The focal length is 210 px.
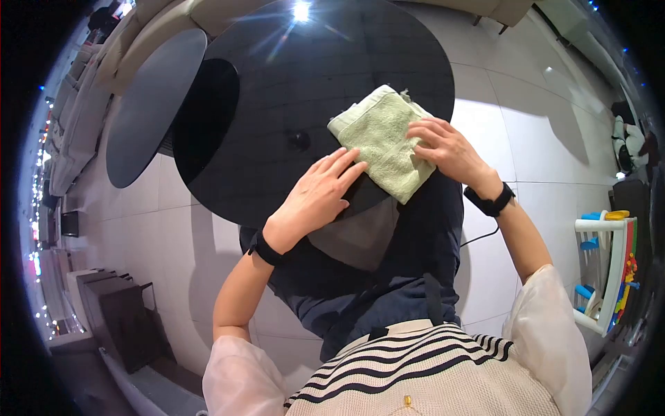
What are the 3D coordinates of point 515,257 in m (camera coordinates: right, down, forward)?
(0.308, 0.079, 0.287)

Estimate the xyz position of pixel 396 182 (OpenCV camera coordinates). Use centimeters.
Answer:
(8.9, -5.5, 36.1)

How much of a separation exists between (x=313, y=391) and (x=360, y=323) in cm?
19.2

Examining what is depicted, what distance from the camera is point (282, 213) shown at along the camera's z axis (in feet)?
0.912

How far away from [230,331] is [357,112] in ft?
1.460

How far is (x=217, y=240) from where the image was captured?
0.784m

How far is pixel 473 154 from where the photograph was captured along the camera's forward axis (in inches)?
11.26

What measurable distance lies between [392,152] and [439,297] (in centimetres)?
30.0

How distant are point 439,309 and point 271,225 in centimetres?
35.1

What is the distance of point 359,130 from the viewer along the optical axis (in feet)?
1.199

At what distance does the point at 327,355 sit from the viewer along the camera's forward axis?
403 millimetres

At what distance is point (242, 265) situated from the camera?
0.274 m

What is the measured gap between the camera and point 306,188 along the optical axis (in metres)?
0.292

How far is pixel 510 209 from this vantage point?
267mm

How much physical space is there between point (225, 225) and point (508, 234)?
92.7cm

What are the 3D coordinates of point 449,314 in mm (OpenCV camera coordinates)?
(219, 208, 371)

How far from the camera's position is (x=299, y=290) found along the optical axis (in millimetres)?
513

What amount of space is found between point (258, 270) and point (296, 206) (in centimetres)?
10.3
